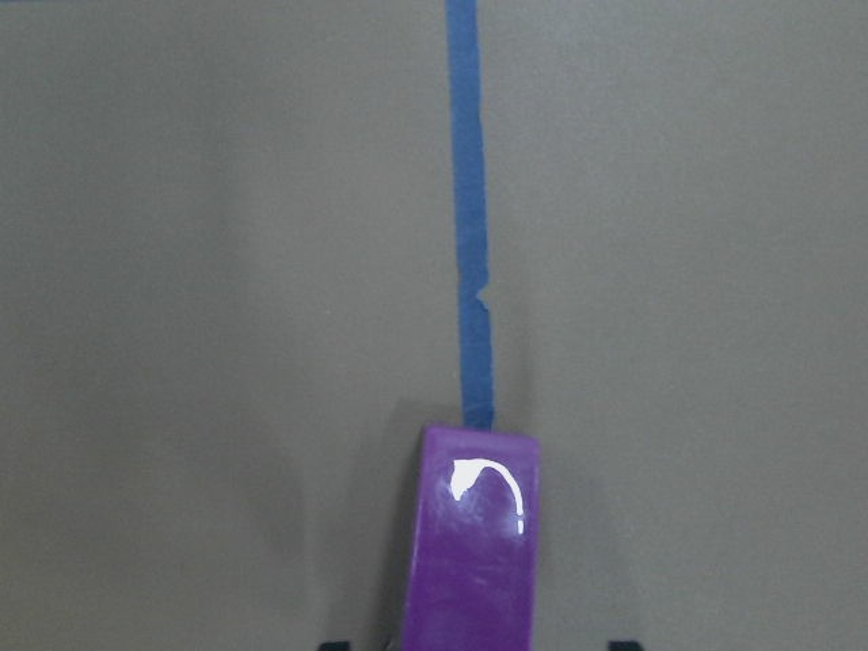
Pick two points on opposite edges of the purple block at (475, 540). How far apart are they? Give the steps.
True span ≈ 3.0 cm
Edge pixels: (414, 537), (534, 544)
Span in pixels = √((534 - 414)² + (544 - 537)²) = 120 px
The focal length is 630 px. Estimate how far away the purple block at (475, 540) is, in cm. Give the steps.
Depth = focal length · true span / span in pixels = 630 · 3.0 / 120 = 15.8 cm
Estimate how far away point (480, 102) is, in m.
0.199
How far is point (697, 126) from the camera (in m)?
0.201
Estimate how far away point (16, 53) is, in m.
0.195
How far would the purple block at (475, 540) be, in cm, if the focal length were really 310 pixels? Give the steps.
Depth = focal length · true span / span in pixels = 310 · 3.0 / 120 = 7.8 cm
